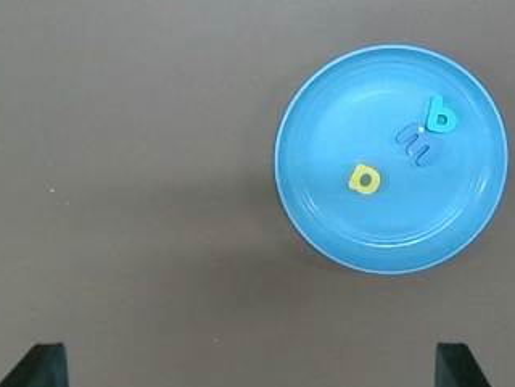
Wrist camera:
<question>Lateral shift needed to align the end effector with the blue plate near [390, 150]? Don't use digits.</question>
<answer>right: nine centimetres</answer>
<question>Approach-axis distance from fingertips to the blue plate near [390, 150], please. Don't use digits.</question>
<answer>thirty-eight centimetres</answer>
